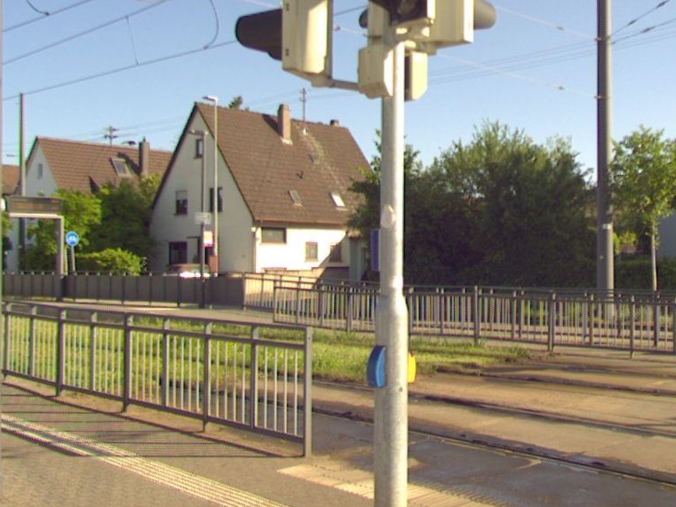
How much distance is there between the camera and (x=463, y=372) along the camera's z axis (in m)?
11.6

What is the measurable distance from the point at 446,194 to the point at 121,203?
22885 millimetres

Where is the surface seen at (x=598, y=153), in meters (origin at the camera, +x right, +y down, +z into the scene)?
(6.80, -2.54, 22.56)

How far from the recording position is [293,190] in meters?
49.1

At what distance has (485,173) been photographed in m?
28.1

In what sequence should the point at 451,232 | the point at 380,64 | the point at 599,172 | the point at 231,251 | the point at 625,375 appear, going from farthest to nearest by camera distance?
the point at 231,251
the point at 451,232
the point at 599,172
the point at 625,375
the point at 380,64

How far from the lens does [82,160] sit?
6315 cm

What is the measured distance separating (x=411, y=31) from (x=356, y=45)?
1.30ft

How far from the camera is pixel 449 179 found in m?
30.3

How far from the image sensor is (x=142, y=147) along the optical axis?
65086 millimetres

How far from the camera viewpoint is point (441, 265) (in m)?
31.5

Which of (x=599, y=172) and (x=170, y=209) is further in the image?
(x=170, y=209)

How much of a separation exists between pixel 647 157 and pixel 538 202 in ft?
21.4

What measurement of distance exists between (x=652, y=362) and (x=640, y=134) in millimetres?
10075

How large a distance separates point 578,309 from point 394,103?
402 inches

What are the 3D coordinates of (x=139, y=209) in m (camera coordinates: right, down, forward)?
(-10.51, -2.30, 49.14)

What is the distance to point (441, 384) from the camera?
1058 centimetres

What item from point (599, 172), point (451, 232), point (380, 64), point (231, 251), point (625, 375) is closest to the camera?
point (380, 64)

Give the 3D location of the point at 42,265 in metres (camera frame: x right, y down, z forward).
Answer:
(-15.89, 0.63, 50.21)

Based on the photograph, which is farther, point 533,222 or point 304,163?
point 304,163

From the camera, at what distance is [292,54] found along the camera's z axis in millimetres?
4130

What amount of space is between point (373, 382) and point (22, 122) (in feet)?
151
